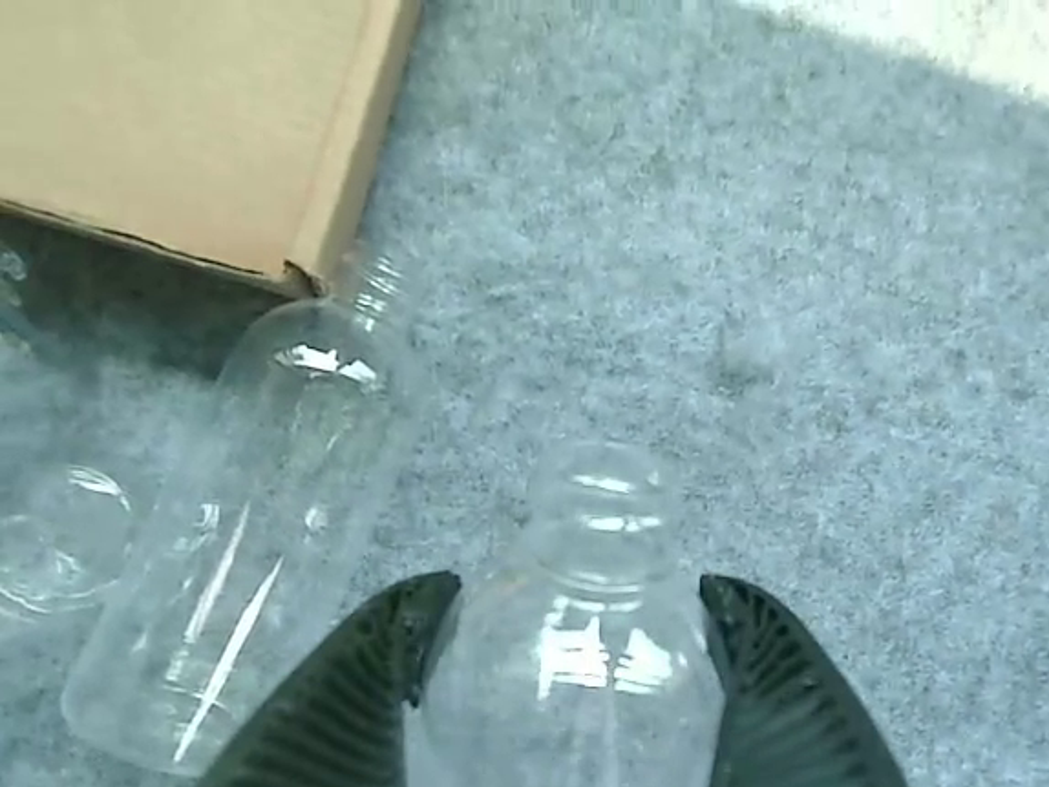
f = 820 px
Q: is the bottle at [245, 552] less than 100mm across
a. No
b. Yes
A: b. Yes
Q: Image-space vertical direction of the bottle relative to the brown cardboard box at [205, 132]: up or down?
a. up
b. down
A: b. down
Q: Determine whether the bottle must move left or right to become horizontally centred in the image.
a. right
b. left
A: a. right
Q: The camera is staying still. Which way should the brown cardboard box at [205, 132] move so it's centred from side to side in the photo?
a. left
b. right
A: b. right
